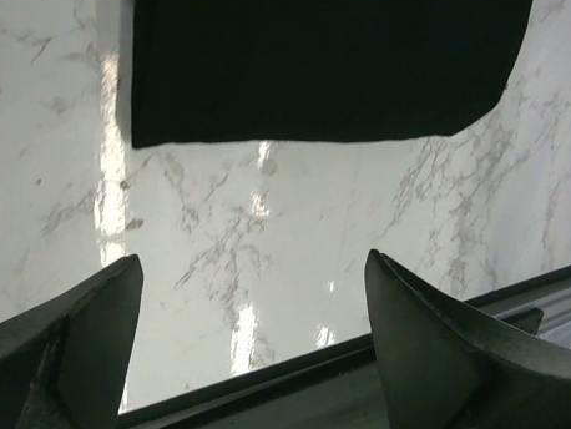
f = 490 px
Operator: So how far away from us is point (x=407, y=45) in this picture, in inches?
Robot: 12.7 inches.
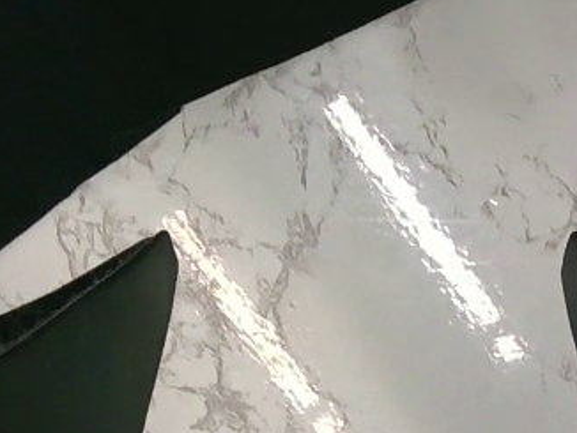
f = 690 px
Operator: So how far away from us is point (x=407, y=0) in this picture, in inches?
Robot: 8.0 inches.
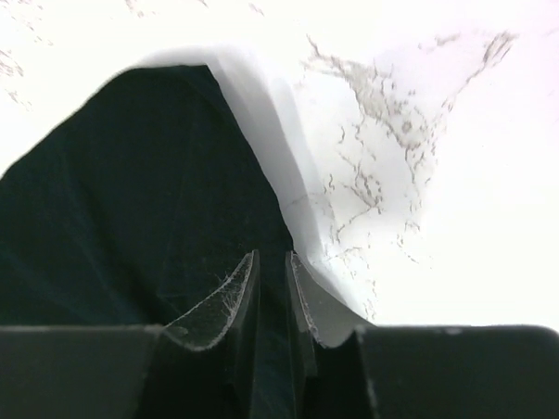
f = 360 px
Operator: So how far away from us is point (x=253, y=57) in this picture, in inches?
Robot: 6.8 inches.
